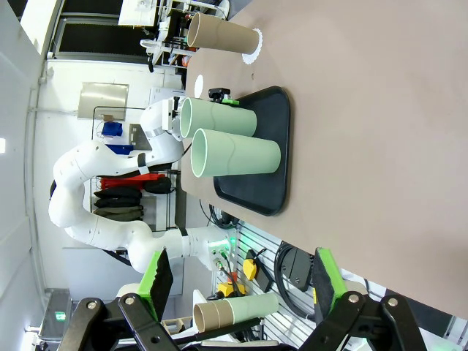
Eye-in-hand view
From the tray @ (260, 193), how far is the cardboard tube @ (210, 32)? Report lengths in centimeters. Approx. 37.3 cm.
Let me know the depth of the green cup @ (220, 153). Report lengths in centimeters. Approx. 44.1 cm.
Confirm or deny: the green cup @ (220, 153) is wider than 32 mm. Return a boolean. True
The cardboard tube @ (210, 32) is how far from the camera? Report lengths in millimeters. Approx. 511 mm.
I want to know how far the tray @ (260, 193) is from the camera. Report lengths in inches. Approx. 22.6 in.
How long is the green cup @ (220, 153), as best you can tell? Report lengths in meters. Approx. 0.172 m.
